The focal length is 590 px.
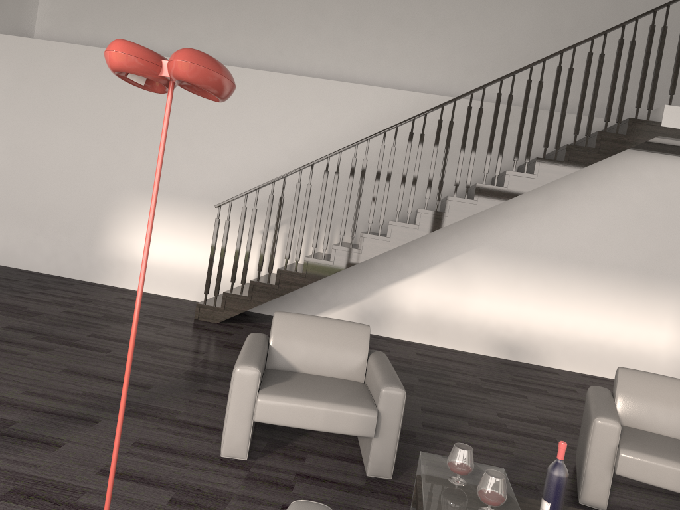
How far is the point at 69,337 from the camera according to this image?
5.00 m

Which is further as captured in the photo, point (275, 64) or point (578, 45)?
point (275, 64)

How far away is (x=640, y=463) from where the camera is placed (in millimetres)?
3114

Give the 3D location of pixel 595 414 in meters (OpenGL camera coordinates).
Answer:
(1.44, -1.03, -3.32)

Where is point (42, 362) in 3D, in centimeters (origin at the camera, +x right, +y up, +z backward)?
(-214, -94, -424)

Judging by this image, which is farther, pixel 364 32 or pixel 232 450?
pixel 364 32

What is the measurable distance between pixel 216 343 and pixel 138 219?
8.90ft

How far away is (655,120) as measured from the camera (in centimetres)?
606

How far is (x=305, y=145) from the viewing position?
23.9 feet

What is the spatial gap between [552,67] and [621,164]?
71.3 inches

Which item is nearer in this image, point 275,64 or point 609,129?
point 609,129

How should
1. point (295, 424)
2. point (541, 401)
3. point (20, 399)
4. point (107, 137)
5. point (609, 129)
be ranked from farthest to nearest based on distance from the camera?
point (107, 137) > point (609, 129) > point (541, 401) > point (20, 399) > point (295, 424)

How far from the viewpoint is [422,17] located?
809 cm

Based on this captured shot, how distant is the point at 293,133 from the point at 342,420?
480 cm

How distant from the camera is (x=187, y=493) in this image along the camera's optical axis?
2766mm

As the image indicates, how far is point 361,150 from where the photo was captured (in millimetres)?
7211

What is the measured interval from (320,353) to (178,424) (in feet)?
3.13

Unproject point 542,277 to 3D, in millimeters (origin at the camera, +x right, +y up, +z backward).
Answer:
(2404, -535, -6997)

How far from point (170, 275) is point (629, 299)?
18.3 ft

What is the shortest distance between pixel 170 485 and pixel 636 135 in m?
5.37

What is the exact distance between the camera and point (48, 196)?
7673 mm

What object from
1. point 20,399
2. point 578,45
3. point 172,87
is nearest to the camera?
point 172,87

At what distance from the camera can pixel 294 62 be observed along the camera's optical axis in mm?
8293
